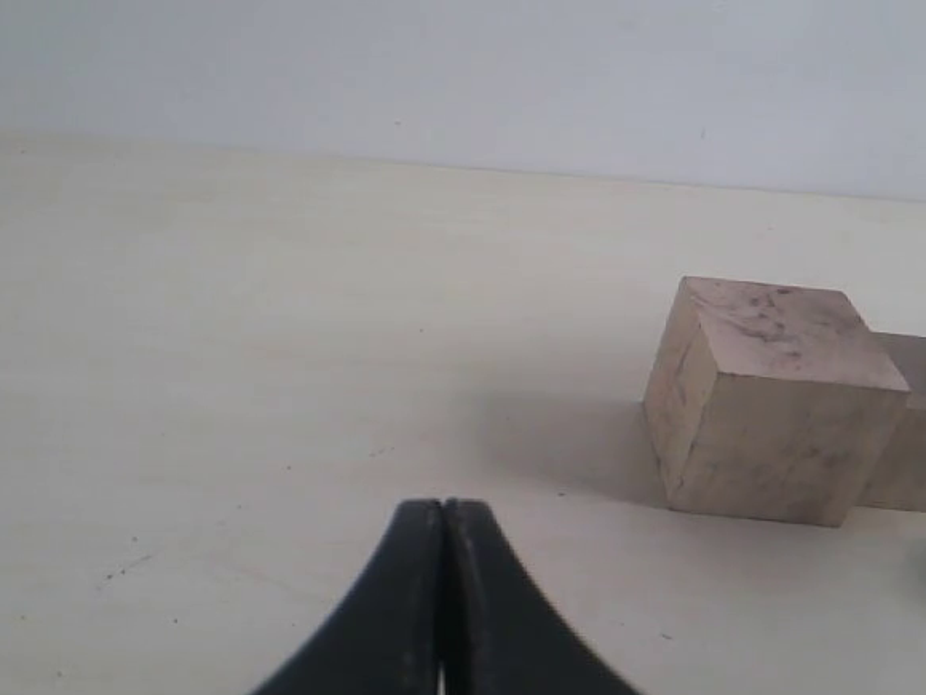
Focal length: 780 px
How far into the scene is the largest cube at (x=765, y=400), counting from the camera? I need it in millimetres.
316

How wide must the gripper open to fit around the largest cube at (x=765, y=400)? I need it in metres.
0.113

